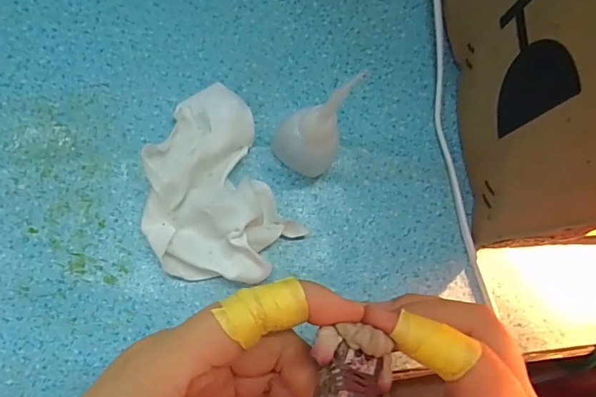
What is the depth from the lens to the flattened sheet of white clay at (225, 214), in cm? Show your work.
Opposite edges: (179, 103), (261, 281)
Actual size across the line of sight ≈ 10.6 cm
Size in the image = √((261 − 179)² + (281 − 103)²) = 196 px
Focal length ≈ 450 px
Depth = focal length × actual size ÷ size in the image = 450 × 10.6 ÷ 196 = 24.3 cm
